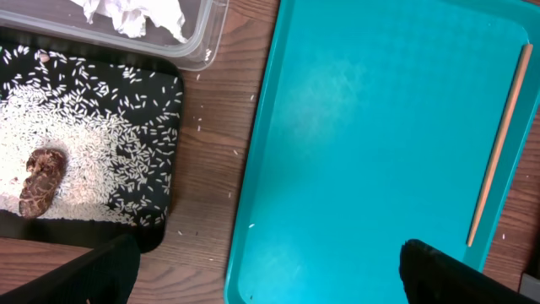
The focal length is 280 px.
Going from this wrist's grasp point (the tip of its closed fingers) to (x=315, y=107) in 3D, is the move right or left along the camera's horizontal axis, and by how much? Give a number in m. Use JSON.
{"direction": "right", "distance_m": 0.049}

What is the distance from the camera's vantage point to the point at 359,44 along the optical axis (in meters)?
0.289

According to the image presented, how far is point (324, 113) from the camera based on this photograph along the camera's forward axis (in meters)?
0.297

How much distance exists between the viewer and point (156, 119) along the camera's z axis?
0.283 meters

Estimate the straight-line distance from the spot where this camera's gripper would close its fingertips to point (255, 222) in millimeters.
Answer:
220

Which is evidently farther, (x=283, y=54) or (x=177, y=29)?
(x=283, y=54)

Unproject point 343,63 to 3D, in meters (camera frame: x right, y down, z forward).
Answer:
(0.078, -0.095, 0.291)

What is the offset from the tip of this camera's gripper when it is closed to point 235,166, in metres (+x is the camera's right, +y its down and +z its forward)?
(-0.037, -0.019, 0.205)

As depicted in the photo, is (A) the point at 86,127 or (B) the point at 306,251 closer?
(A) the point at 86,127

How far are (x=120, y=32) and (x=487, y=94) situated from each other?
39.0 cm

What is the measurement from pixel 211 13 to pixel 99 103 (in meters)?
0.145

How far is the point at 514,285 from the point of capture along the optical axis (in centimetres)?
35.5

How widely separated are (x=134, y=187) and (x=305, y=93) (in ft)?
0.681

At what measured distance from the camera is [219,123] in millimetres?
292

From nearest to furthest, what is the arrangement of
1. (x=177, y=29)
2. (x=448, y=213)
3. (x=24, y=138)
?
(x=177, y=29)
(x=24, y=138)
(x=448, y=213)

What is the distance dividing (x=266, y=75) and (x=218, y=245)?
195 mm

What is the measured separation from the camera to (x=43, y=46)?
0.263m

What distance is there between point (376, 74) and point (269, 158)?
5.79 inches

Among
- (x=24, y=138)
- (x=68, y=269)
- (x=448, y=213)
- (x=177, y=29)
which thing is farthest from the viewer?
(x=448, y=213)

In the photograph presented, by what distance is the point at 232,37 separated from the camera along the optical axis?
28.0 cm

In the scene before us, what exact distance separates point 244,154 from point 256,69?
9.0 centimetres

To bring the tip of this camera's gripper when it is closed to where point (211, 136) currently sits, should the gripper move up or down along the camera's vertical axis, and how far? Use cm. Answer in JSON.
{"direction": "up", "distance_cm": 5.2}

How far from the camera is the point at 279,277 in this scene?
0.322m

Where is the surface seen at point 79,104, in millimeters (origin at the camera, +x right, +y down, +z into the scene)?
(-193, -49, 274)

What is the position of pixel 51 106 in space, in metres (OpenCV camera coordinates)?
(-0.220, -0.046, 0.272)

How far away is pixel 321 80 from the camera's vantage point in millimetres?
292

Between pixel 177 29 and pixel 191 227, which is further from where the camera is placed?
pixel 191 227
